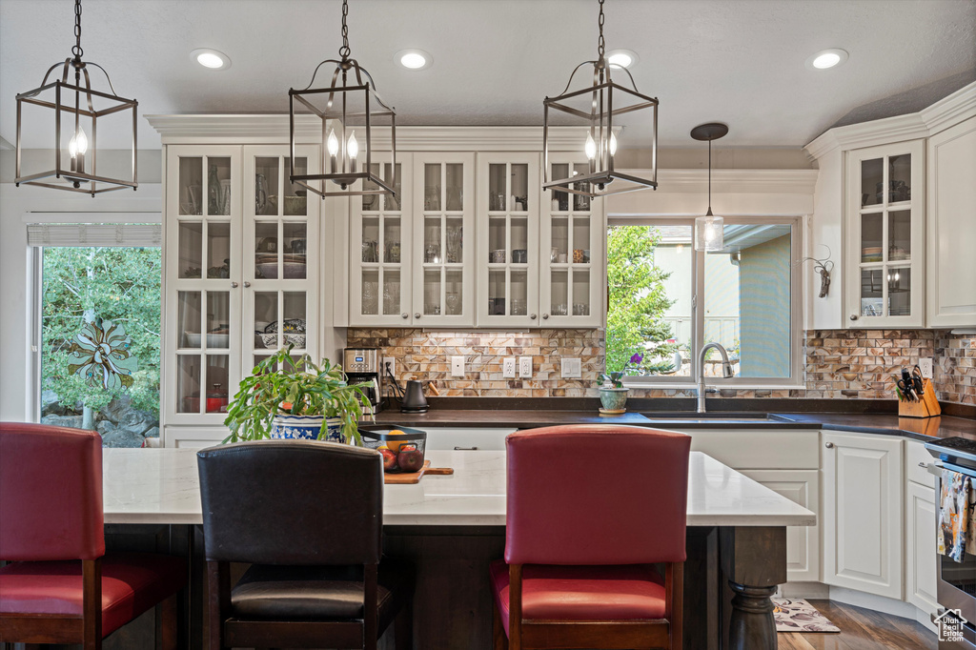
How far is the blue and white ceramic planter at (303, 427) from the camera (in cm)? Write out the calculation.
Opposite edges: (271, 426), (340, 429)
True size ≈ 18.7 cm
Apparent size = √((340 - 271)² + (429 - 426)²) = 69 px
Focal length ≈ 600 px
Distance from the camera = focal length · true size / apparent size = 600 · 18.7 / 69 = 162.6 cm
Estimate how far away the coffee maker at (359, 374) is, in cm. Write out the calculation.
Opposite edges: (369, 347), (371, 406)
True size ≈ 32.9 cm
Apparent size = √((371 - 369)² + (406 - 347)²) = 59 px
Distance from the camera = focal length · true size / apparent size = 600 · 32.9 / 59 = 334.6 cm
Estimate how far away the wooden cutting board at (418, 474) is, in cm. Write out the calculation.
Opposite edges: (385, 483), (445, 467)
True size ≈ 17.7 cm
Apparent size = √((445 - 385)² + (483 - 467)²) = 62 px
Distance from the camera = focal length · true size / apparent size = 600 · 17.7 / 62 = 171.3 cm
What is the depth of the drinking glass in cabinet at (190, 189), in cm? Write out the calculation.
Opposite edges: (191, 157), (191, 215)
True size ≈ 31.2 cm
Apparent size = 215 - 157 = 58 px
Distance from the camera = focal length · true size / apparent size = 600 · 31.2 / 58 = 322.8 cm
